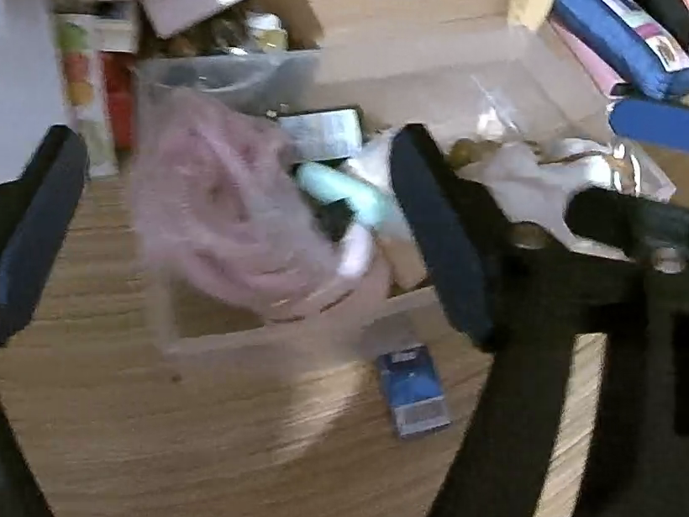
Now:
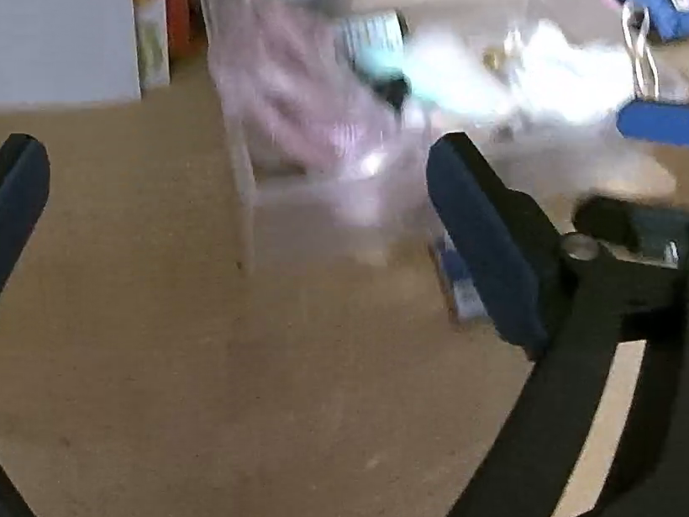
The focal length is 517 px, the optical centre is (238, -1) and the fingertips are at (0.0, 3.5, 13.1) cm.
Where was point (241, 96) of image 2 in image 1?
[163, 237]
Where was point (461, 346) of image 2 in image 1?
[402, 465]
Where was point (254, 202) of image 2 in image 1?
[172, 351]
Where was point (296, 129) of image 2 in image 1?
[222, 272]
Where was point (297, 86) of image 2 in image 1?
[227, 220]
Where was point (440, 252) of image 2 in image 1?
[385, 370]
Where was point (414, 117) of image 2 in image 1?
[356, 249]
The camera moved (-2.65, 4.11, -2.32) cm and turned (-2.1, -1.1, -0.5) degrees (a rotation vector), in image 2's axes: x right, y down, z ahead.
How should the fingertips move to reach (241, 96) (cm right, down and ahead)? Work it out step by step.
In image 1: (163, 237)
Lens distortion: too large to triangulate
Estimated depth: about 18.3 cm
Right of the camera = (x - centre x) * depth / focal length = (241 - 238) * 18.3 / 517 = 0.1 cm
Down from the camera = (y - centre y) * depth / focal length = (96 - (-1)) * 18.3 / 517 = 3.4 cm
Offset = (right, down, depth) - fingertips = (0.1, 3.4, 18.3) - (0.0, 3.5, 13.1) = (0.1, -0.1, 5.2) cm
Would closing now pinch that exact spot? no
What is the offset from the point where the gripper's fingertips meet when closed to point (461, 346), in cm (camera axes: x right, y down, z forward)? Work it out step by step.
In image 1: (402, 465)
Lens distortion: too large to triangulate
Estimated depth: about 17.5 cm
Right of the camera: about 9.9 cm
Down from the camera: about 15.4 cm
Offset = (right, down, depth) - fingertips = (9.9, 15.4, 17.5) - (0.0, 3.5, 13.1) = (9.9, 11.9, 4.4) cm
Would closing now pinch that exact spot? no
